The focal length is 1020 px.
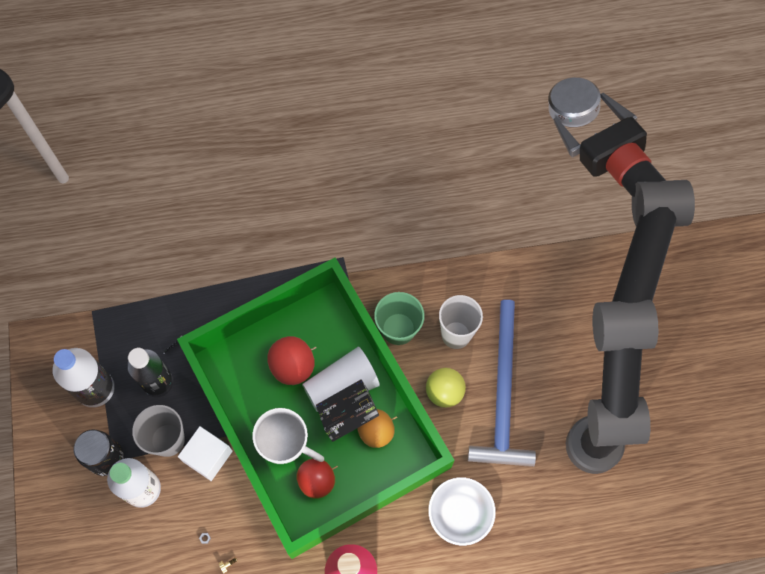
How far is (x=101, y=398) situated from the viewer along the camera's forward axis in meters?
1.713

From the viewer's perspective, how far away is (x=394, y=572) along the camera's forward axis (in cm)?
165.1

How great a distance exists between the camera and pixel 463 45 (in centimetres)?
280.3

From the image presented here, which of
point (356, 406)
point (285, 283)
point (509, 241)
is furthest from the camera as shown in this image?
point (509, 241)

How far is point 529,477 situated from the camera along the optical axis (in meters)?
1.703

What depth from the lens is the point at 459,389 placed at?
1695 mm

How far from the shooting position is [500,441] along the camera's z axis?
1.698 m

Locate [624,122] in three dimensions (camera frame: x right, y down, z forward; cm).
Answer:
(38.7, -26.3, 163.3)

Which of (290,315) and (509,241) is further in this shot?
(509,241)

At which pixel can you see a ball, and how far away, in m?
(445, 387), 1.687 m

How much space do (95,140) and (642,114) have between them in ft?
4.768

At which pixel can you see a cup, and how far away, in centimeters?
[459, 321], 178.3 centimeters

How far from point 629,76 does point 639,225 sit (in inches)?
53.19

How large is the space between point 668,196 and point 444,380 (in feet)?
1.518

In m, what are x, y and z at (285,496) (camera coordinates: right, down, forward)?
(-0.161, 0.345, 1.687)

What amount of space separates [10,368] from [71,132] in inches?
43.55

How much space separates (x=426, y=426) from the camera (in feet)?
5.431

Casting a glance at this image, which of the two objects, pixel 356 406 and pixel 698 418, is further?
pixel 698 418

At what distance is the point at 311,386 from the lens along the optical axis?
1686 mm
